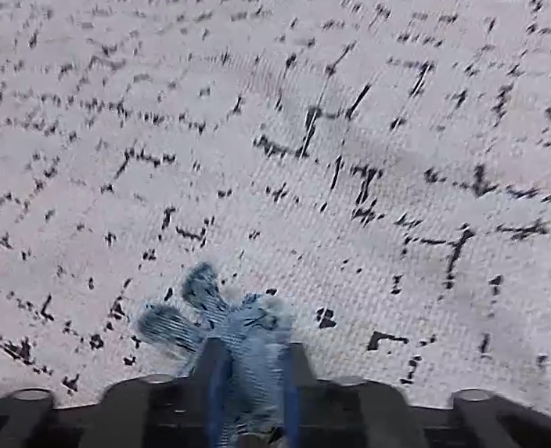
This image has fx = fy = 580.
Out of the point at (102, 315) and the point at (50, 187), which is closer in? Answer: the point at (102, 315)
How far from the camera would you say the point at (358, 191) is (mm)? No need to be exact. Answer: 223 millimeters
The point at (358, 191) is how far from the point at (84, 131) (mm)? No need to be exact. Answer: 147 millimeters
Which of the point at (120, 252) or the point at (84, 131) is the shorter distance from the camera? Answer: the point at (120, 252)
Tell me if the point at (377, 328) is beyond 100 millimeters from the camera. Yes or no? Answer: yes
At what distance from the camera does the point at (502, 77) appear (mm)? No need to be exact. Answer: 230 millimeters
